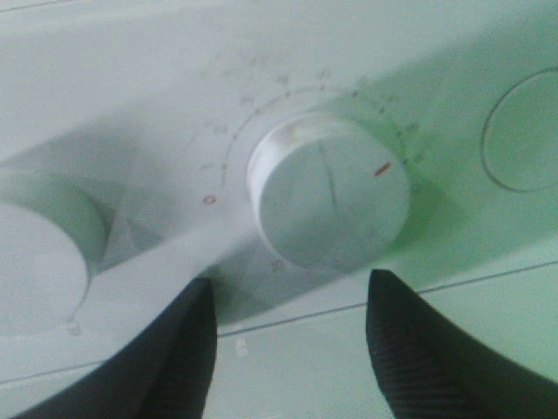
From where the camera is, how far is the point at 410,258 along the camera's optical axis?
0.417ft

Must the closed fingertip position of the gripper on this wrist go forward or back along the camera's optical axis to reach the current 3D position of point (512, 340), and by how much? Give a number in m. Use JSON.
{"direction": "forward", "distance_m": 0.028}

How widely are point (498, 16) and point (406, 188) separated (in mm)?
45

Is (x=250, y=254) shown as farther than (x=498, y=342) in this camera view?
No

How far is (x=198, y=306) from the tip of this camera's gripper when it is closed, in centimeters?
2.3

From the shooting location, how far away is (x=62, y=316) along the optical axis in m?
0.103

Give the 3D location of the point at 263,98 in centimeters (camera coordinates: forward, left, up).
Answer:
(10.2, 0.4, 2.2)

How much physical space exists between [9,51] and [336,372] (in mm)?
128

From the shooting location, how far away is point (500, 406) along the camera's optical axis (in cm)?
6.5

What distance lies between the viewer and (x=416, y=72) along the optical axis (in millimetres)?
104

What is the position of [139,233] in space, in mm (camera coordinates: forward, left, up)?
(113, 36, -10)

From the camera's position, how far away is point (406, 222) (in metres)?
0.122

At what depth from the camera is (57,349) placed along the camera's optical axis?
126 millimetres

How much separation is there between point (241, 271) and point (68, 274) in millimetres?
44

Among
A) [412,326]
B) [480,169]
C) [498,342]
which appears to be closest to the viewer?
[412,326]

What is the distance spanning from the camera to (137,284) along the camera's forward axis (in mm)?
120

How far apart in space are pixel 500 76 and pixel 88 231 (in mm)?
105

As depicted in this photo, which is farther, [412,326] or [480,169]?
[480,169]

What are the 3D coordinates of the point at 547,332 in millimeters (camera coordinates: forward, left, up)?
(149, -91, -47)

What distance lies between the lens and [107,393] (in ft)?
0.207

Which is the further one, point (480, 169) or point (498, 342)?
point (498, 342)

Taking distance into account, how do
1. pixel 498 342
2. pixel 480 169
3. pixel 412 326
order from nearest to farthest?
pixel 412 326 → pixel 480 169 → pixel 498 342

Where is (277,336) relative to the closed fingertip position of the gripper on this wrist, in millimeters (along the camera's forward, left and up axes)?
(15, 1, -13)

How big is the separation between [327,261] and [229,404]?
74 millimetres

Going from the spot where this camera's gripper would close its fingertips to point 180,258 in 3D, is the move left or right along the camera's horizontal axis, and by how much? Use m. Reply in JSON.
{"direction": "left", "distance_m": 0.027}

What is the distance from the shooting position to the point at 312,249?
0.102m
